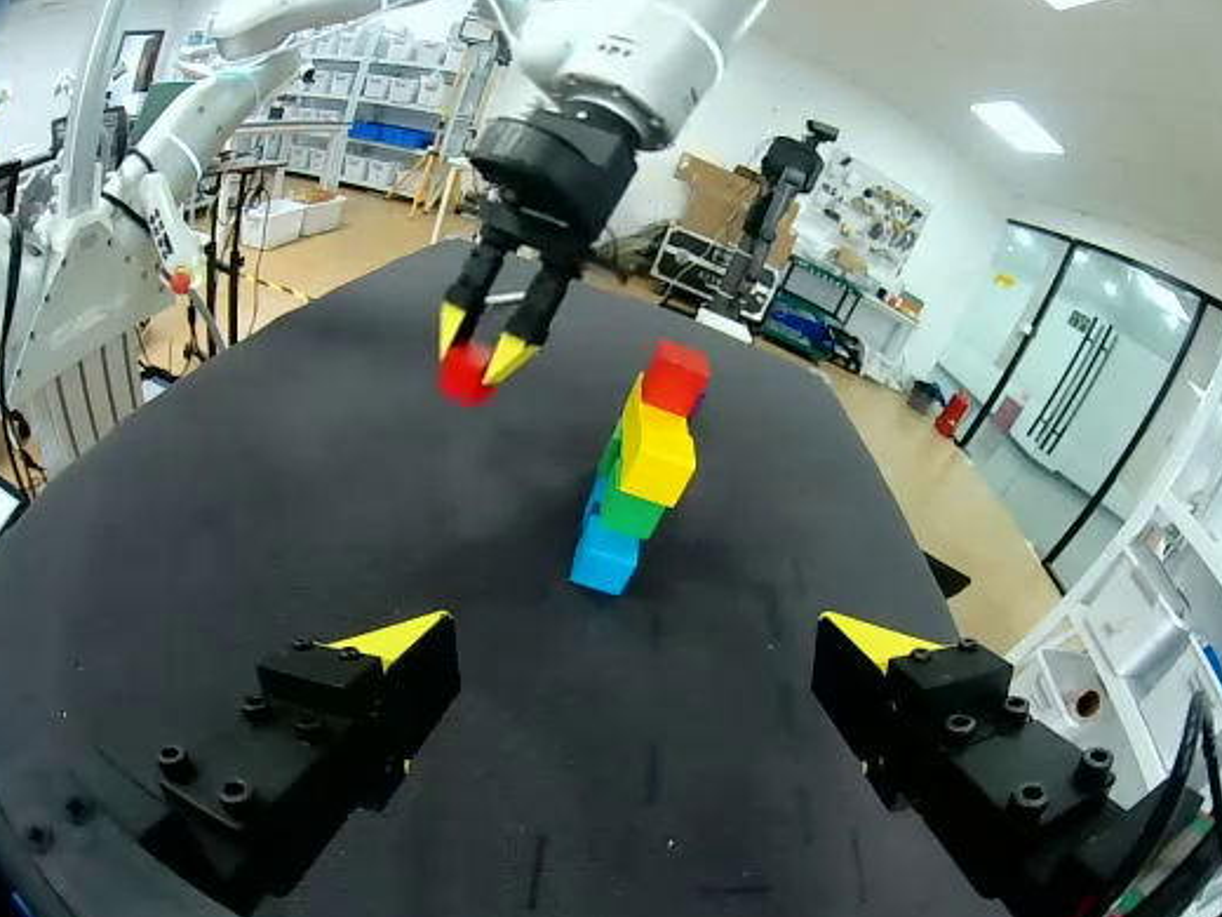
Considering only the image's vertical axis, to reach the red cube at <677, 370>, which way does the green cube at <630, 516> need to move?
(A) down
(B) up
(B) up
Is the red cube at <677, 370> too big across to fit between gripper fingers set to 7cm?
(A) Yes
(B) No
(B) No
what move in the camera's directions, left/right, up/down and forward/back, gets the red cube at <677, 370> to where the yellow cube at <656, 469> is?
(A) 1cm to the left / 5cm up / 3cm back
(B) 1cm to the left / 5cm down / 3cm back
(B) 1cm to the left / 5cm down / 3cm back
